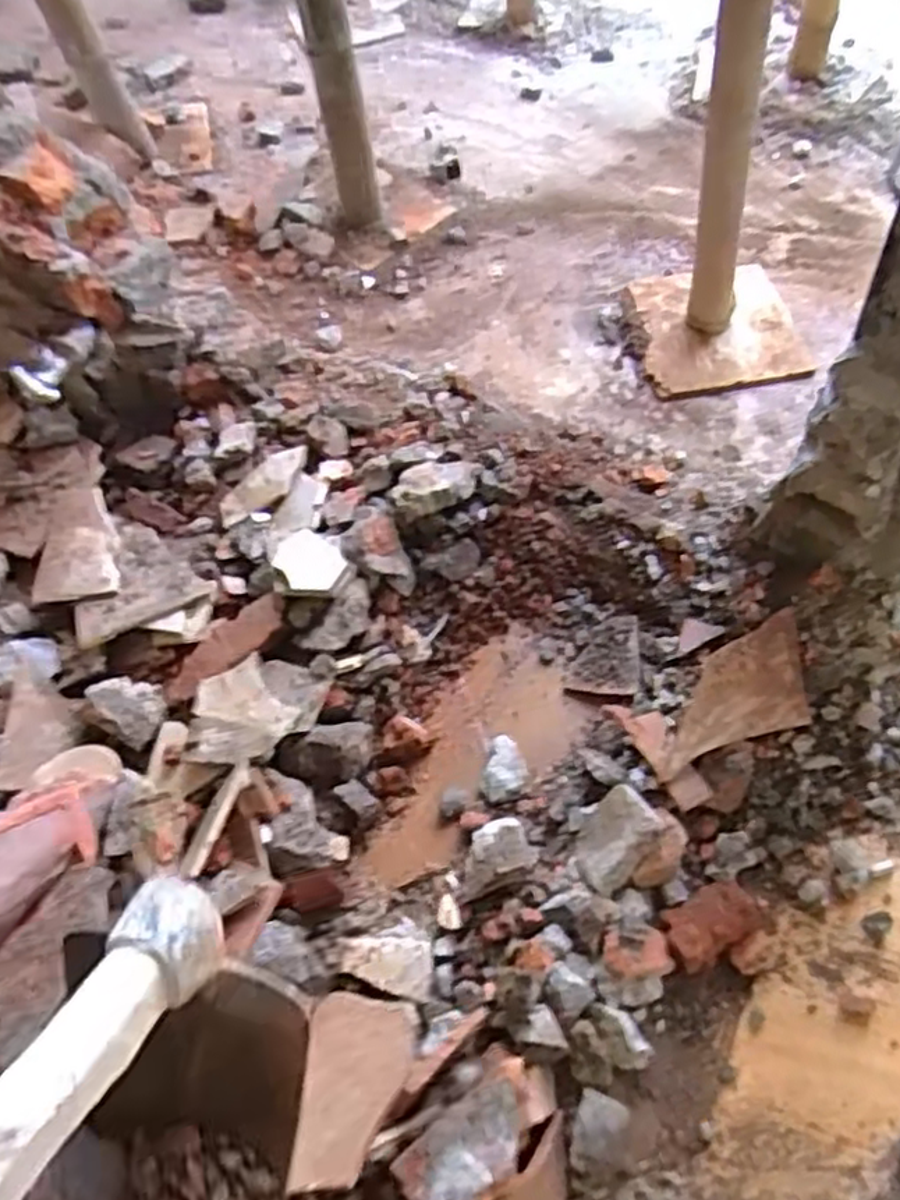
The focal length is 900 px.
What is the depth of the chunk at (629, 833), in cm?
84.2
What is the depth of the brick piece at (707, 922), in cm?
83.0
